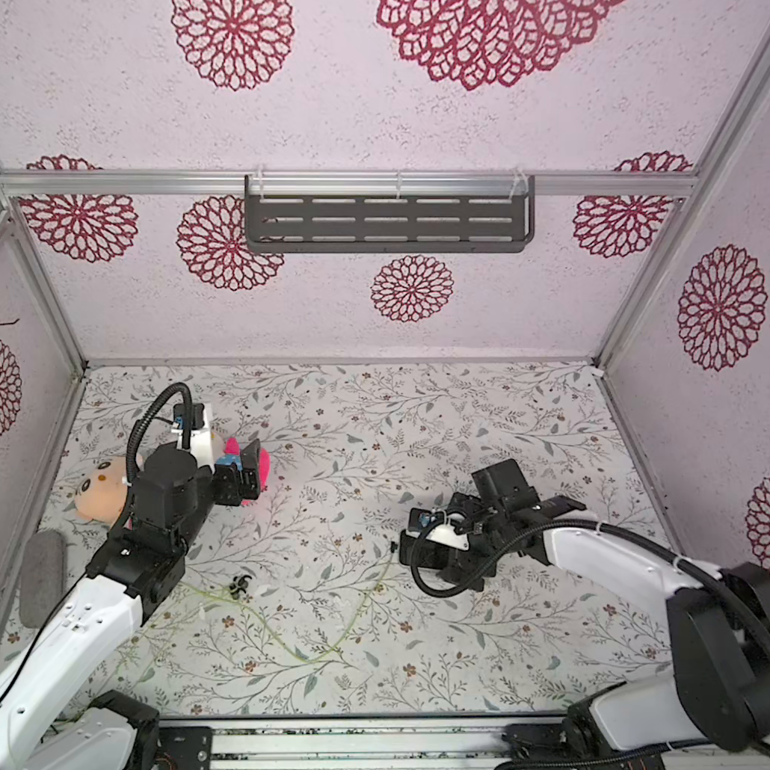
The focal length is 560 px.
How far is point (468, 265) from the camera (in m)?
1.104
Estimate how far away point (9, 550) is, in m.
1.005
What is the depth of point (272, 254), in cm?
107.9
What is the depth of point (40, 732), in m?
0.459
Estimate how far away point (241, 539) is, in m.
0.968
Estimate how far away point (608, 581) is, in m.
0.568
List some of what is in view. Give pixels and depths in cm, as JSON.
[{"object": "green wired earphones", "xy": [239, 588], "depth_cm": 89.9}]
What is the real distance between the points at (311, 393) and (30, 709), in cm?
82.6
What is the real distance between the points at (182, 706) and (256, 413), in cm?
55.4
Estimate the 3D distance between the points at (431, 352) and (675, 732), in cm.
87.1
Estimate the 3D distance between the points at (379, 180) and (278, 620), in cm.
73.8
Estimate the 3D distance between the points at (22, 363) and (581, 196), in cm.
107.1
